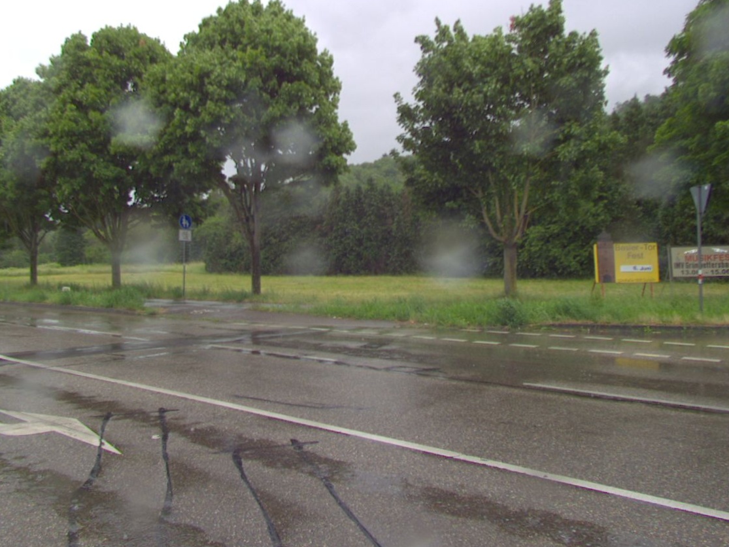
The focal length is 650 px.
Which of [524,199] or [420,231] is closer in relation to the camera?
[524,199]

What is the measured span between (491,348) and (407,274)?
3931 centimetres

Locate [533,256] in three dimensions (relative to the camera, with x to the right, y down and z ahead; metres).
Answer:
(11.32, -1.10, 45.44)

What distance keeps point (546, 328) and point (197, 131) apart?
12474 millimetres

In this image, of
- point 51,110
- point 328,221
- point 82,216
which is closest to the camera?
point 51,110

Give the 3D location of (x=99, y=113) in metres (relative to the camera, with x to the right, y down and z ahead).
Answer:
(-11.32, -6.63, 26.72)

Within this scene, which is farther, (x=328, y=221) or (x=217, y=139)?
(x=328, y=221)

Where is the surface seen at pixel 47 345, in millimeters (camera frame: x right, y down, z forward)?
(-5865, 1292, 11631)

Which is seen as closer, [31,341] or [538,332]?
[31,341]

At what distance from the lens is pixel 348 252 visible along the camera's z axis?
2345 inches

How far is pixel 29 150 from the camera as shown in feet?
85.1

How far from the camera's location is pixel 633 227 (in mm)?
43146

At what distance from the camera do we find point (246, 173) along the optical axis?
2283 centimetres

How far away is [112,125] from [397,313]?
16.4 metres

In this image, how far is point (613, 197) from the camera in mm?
44873

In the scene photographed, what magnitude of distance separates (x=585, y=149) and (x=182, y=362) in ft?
53.7

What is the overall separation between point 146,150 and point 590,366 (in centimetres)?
1547

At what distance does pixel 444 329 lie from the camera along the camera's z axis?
15591 millimetres

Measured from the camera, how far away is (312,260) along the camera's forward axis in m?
62.7

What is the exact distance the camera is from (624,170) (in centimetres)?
4606

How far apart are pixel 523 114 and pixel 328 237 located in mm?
43418

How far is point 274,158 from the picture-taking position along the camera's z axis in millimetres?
22243

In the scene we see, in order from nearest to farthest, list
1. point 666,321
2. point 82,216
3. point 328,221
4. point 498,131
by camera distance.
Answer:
point 666,321 → point 498,131 → point 82,216 → point 328,221
